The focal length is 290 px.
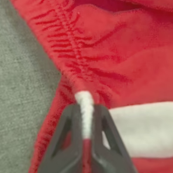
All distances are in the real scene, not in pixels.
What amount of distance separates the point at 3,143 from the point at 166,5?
0.293 ft

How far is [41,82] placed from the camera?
0.402ft

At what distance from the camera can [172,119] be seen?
11.2 cm

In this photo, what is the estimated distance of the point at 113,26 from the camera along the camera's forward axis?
12.5 centimetres

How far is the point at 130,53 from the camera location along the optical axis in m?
0.126

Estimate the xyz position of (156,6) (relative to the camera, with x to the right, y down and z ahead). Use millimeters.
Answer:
(30, -35, 125)

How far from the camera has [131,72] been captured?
120 millimetres

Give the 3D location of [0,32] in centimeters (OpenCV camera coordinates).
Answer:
(-3.8, -2.4, 12.7)

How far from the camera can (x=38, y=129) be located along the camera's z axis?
115 millimetres

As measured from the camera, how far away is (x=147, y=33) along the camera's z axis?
12.9 centimetres

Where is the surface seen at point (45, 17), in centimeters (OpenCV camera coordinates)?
(-1.7, -3.0, 12.4)

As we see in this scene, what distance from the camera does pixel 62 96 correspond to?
119 millimetres

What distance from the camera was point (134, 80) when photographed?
0.120 metres
